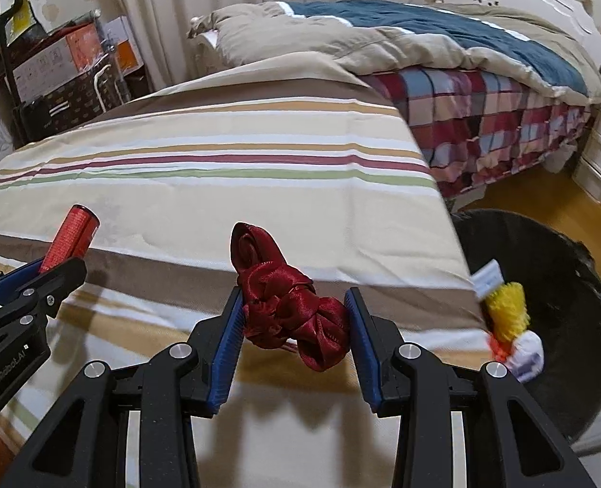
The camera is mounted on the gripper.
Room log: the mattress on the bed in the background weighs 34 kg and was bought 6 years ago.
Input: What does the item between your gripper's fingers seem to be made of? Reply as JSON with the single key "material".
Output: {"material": "satin-like fabric"}
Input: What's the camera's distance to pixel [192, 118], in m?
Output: about 0.325 meters
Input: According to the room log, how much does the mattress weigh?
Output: The mattress weighs 34 kg.
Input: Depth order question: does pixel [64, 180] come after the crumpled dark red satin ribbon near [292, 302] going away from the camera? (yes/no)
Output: yes
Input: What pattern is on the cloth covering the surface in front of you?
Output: The cloth has stripes in several colours on a cream background.
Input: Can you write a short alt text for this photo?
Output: A robot gripper reaches over a cloth-covered surface in a bedroom, with a bed in the background.
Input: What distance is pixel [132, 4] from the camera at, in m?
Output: about 1.118 meters
